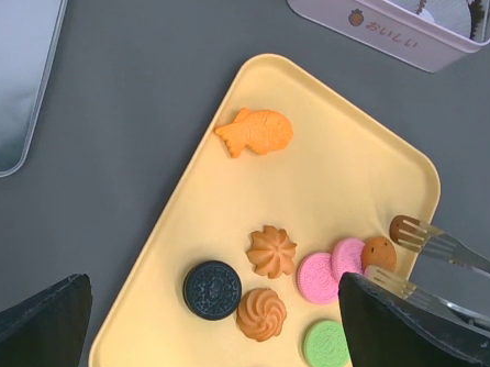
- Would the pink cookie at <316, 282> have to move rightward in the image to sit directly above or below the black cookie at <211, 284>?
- No.
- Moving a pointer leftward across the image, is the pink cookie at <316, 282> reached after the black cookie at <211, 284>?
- No.
